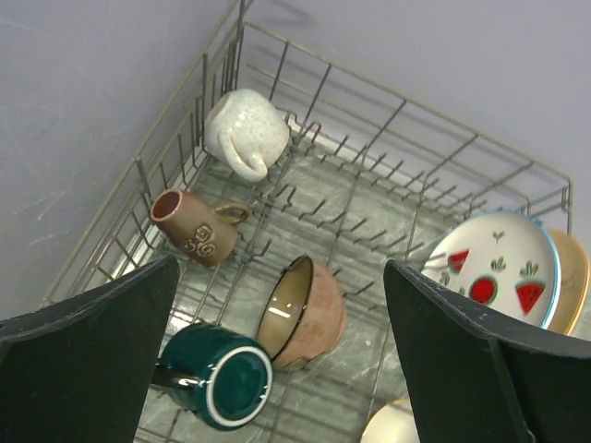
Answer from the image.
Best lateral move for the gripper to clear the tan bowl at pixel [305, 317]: left.
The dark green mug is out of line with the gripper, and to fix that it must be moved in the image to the right.
